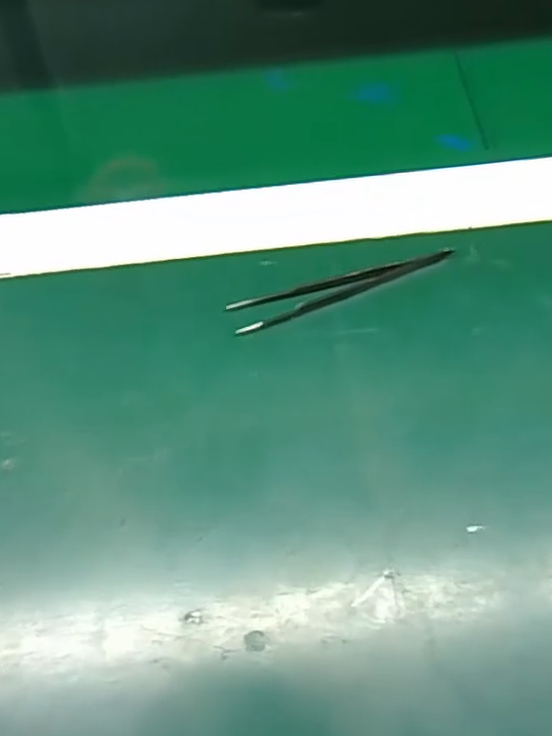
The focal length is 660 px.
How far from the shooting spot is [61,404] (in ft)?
1.033

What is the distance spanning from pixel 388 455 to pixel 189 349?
0.108 m

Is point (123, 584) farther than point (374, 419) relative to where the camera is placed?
No

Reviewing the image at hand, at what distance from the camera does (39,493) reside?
29.9 centimetres

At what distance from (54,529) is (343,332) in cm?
16.8

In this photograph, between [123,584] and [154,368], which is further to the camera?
[154,368]

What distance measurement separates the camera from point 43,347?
32.8 cm

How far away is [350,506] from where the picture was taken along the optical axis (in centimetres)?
30.7

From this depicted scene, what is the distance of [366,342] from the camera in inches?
13.32

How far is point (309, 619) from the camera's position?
0.923 feet

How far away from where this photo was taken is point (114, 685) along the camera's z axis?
26.4 centimetres

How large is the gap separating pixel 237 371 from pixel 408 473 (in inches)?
3.65

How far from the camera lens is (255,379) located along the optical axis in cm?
32.4

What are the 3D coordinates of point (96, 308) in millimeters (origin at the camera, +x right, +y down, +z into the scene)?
(-94, -31, 338)

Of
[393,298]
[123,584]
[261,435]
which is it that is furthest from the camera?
[393,298]

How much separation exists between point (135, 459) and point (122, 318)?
0.248 feet

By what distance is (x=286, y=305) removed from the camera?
0.338 m

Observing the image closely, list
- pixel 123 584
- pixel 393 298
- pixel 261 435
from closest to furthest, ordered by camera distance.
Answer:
pixel 123 584
pixel 261 435
pixel 393 298

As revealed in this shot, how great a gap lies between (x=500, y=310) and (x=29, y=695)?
0.921ft

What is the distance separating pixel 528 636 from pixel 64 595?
197mm

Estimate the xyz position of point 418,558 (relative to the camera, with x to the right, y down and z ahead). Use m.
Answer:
(0.061, 0.084, 0.298)

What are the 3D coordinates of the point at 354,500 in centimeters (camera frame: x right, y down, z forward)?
(3.5, 6.1, 30.8)

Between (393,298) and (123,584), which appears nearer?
(123,584)
